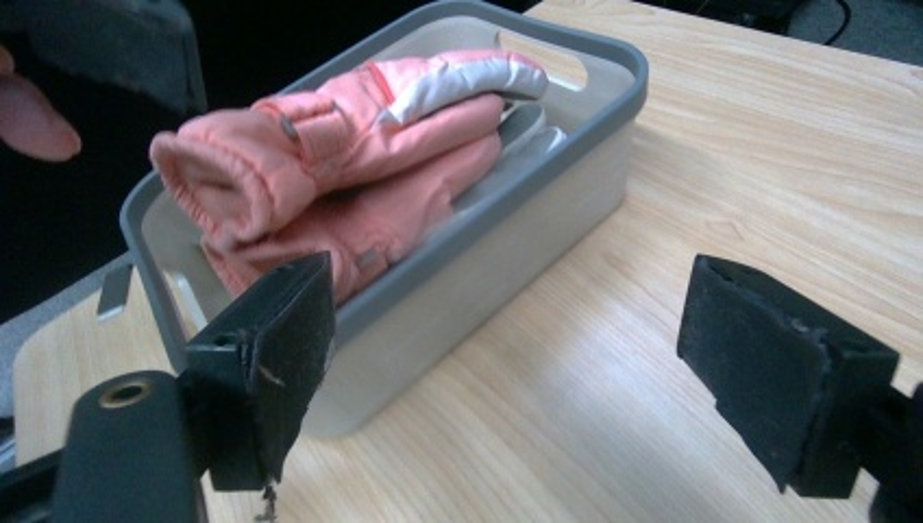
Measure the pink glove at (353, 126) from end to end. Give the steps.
Physical size ≈ 18.1 cm
Endpoints: (176, 200), (522, 57)
Size in the image = sqrt((522 - 176)^2 + (200 - 57)^2) = 374 px
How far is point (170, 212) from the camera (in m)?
0.295
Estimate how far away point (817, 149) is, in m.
0.286
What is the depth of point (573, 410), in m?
0.227
